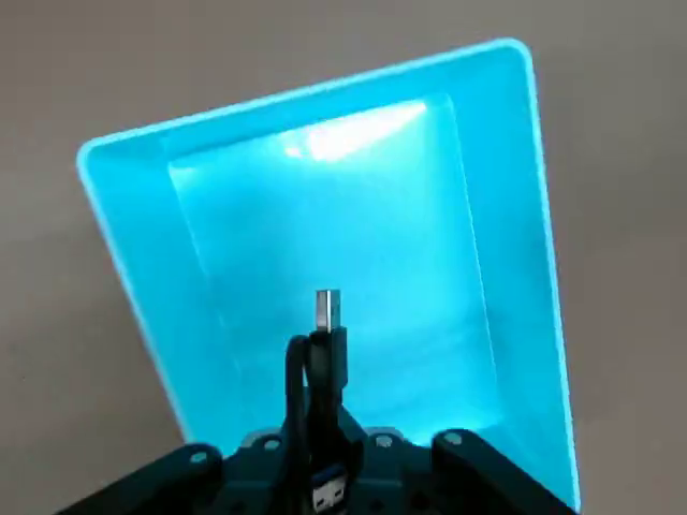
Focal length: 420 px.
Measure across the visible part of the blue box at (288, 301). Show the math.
True size ~ 24.2 cm
Endpoints: (137, 318), (555, 272)
Size in pixels = sqrt((555 - 137)**2 + (318 - 272)**2) = 421 px
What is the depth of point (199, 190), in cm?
31.2
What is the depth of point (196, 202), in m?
0.314
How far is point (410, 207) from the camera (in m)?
0.326
